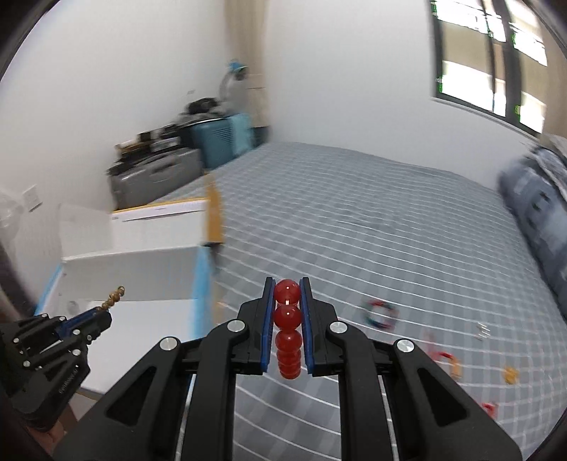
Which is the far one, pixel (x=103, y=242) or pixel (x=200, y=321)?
Pixel (x=103, y=242).
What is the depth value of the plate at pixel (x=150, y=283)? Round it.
No plate in view, so I can't say.
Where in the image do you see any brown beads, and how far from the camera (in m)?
(x=114, y=297), 0.15 meters
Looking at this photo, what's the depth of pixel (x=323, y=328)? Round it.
0.08 meters.
